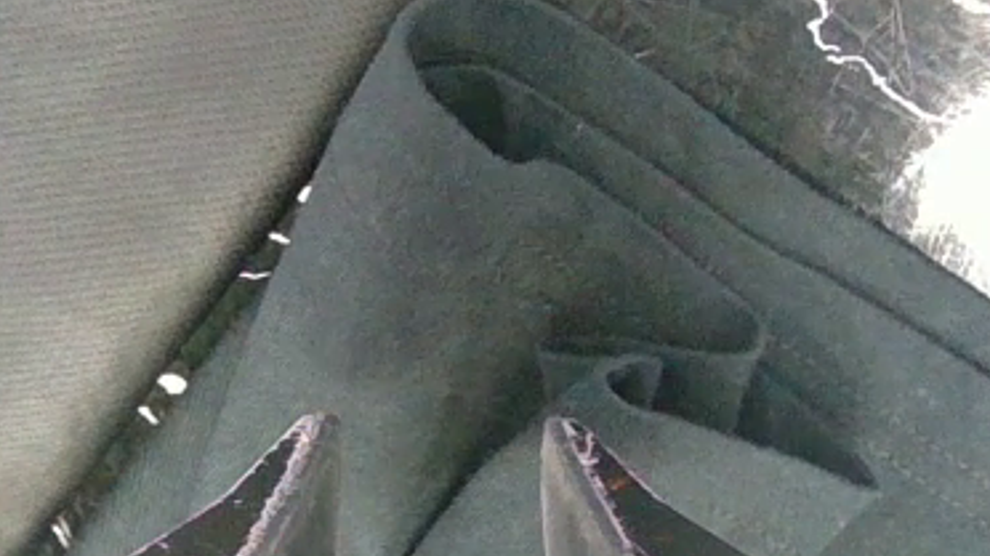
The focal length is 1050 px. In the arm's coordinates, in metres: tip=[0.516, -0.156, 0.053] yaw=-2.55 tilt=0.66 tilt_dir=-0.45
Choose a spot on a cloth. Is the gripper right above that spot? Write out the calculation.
Cloth: pixel (536, 238)
Spot straight below the gripper: (492, 385)
Offset right in the image: about 0.007 m
Offset up in the image: about 0.025 m
Image right, in the arm's axes = (cos(yaw), sin(yaw)) = (cos(-2.55), sin(-2.55)) = (-0.830, -0.558)
Image up, in the arm's axes = (-sin(yaw), cos(yaw)) = (0.558, -0.830)
Move = offset right * image right + offset up * image up = 0.007 * (-0.830, -0.558) + 0.025 * (0.558, -0.830) = (0.008, -0.025) m
Goal = tip + move = (0.516, -0.156) + (0.008, -0.025) = (0.524, -0.181) m
Distance to move = sqrt(0.008^2 + (-0.025)^2) = 0.026 m
Lined up (within 0.02 m)? 0.026 >= 0.02, so no
